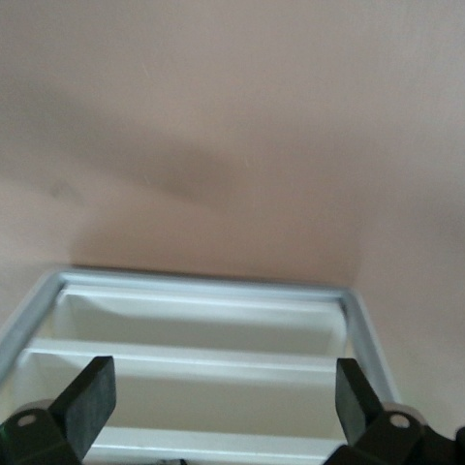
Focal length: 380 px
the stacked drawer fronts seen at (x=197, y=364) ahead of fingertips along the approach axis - 11.3 cm
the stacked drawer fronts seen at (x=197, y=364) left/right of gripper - left
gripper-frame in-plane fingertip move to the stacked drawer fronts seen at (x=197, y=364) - left 2.9 cm / down 4.4 cm
